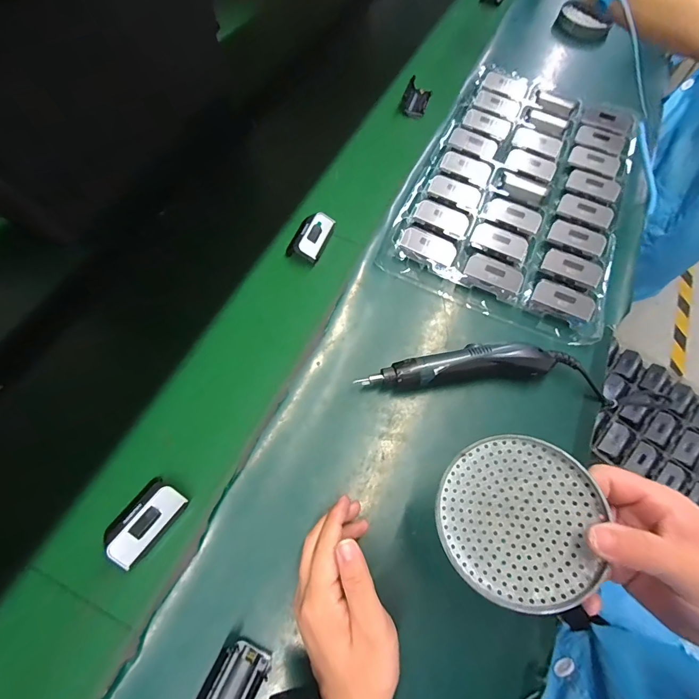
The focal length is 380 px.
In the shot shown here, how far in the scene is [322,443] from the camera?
16.51 inches

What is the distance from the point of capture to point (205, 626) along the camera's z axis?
34.6cm

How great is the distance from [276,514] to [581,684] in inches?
11.75

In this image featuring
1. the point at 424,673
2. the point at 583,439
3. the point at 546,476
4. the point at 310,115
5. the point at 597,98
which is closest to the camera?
the point at 546,476

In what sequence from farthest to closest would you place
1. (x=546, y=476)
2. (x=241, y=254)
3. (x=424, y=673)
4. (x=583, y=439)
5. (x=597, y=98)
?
(x=597, y=98) > (x=241, y=254) > (x=583, y=439) > (x=424, y=673) > (x=546, y=476)

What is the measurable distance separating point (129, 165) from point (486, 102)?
0.594m

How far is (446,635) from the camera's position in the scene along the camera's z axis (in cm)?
35.5

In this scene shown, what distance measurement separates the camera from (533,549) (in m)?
0.265

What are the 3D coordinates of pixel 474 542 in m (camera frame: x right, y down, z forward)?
(0.092, 0.142, 0.280)

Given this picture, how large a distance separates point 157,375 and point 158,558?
0.956 ft

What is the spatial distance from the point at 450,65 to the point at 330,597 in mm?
915

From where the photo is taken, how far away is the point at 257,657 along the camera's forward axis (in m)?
0.331

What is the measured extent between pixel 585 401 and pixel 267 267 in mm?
438

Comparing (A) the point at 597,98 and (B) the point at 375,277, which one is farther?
(A) the point at 597,98

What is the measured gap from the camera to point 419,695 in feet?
1.077

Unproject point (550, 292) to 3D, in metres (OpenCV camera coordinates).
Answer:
(0.257, -0.073, 0.489)

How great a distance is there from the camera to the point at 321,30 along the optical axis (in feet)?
3.296

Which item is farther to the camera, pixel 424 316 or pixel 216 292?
pixel 216 292

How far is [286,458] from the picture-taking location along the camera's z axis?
40.4cm

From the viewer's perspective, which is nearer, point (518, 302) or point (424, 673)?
point (424, 673)

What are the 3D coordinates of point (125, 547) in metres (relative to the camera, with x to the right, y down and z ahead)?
(-0.207, 0.183, 0.354)

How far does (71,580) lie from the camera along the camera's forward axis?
36.0 centimetres

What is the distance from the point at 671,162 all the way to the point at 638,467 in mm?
595
